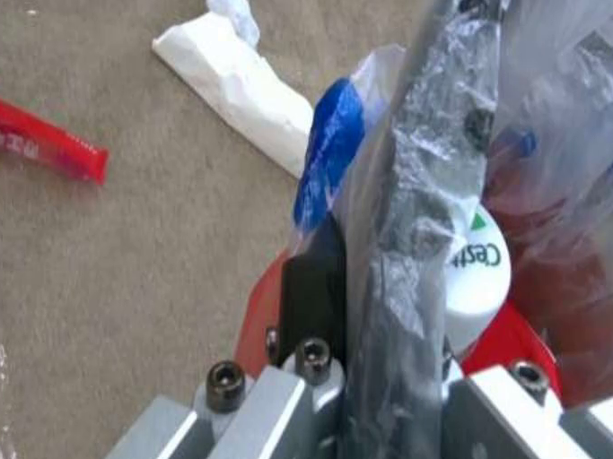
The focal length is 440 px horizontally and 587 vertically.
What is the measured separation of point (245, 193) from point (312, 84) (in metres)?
0.245

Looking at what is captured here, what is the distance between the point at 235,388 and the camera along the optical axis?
0.305ft

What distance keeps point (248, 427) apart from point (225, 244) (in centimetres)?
48.6

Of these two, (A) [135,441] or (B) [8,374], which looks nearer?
(A) [135,441]

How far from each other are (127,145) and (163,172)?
4.6 centimetres

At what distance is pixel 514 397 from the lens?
8.1cm

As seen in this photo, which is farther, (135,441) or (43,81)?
(43,81)

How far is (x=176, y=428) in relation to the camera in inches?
3.17

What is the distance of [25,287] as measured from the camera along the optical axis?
0.413m

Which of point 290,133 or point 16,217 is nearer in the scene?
point 16,217

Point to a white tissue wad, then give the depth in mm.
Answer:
[233,89], 596 mm

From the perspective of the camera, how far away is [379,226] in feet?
0.325

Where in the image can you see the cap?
(477, 272)

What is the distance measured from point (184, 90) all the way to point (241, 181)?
0.389ft

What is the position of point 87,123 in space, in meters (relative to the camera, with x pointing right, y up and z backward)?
(-0.250, 0.091, -0.500)

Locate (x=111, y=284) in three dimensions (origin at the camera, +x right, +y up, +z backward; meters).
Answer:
(-0.205, -0.044, -0.459)

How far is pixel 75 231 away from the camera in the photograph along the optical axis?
17.92 inches

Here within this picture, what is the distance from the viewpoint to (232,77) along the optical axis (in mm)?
595

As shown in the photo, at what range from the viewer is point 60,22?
526 millimetres
